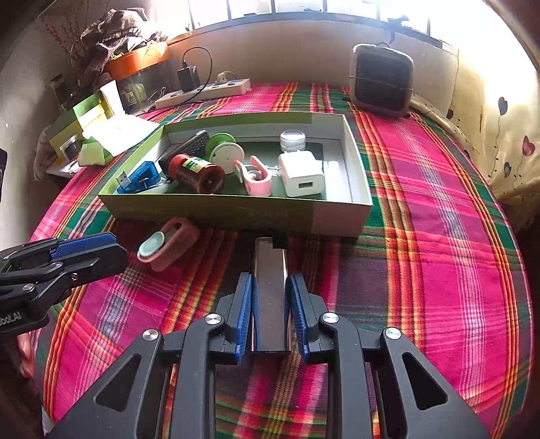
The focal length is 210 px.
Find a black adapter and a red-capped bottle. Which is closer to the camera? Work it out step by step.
Black adapter: at (188, 79), depth ≈ 39.9 cm
Red-capped bottle: at (198, 173), depth ≈ 16.0 cm
Compare the depths: 16.0 < 39.9
Closer to the camera: red-capped bottle
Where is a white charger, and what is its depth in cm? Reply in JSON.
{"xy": [301, 174], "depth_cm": 16.2}
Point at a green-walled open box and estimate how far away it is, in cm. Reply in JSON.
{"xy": [257, 216], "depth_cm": 14.3}
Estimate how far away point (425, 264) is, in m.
0.12
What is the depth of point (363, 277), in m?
0.13
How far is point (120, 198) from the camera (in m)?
0.15
